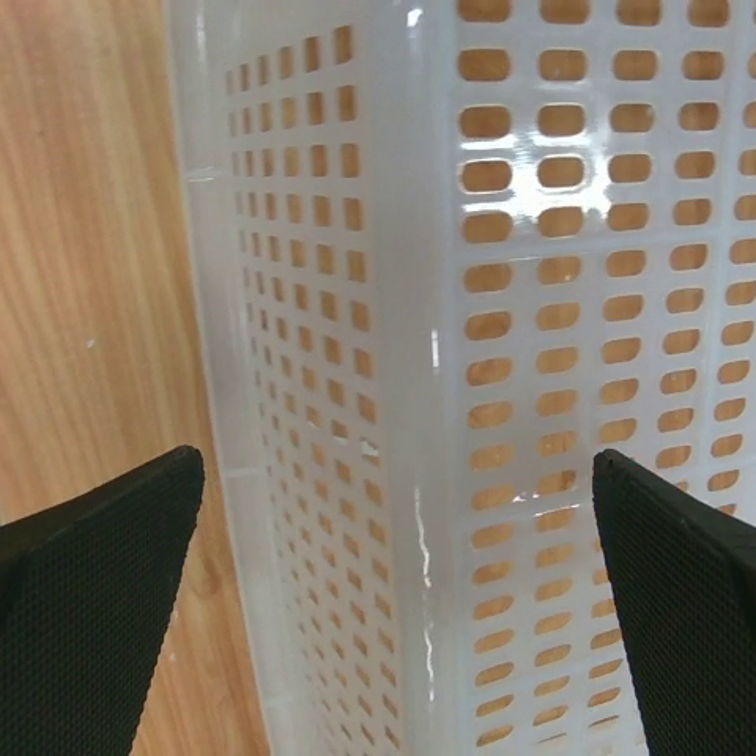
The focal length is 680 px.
From the camera, how far is the white perforated basket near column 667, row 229? Answer: ~140 mm
Do we move right or left to line up with the white perforated basket? Answer: right
